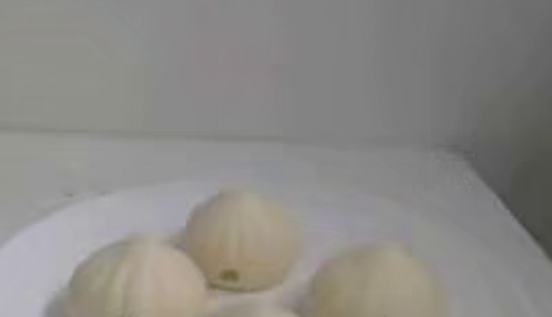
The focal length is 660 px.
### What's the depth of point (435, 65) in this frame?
27.2 in from the camera.

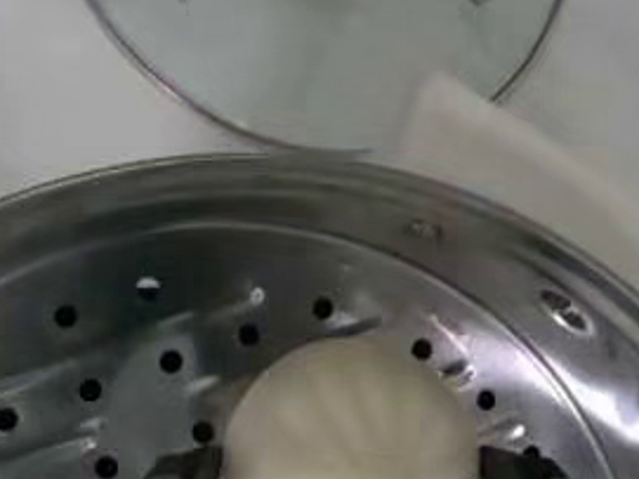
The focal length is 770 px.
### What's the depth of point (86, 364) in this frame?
9.7 in from the camera.

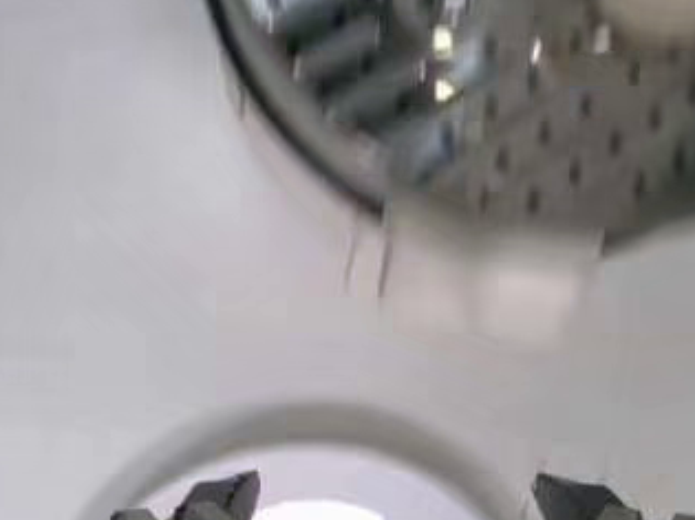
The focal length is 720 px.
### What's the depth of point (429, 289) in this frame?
10.6 in from the camera.

